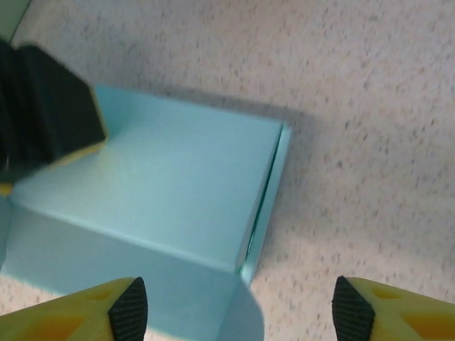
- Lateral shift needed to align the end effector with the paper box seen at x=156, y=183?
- 47 millimetres left.
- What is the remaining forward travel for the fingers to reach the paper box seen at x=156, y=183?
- Approx. 102 millimetres.
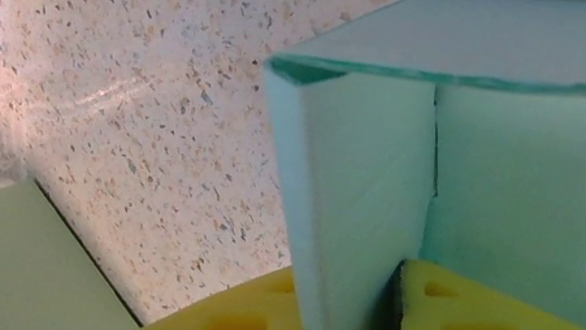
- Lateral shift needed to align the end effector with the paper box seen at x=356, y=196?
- 1 millimetre left.
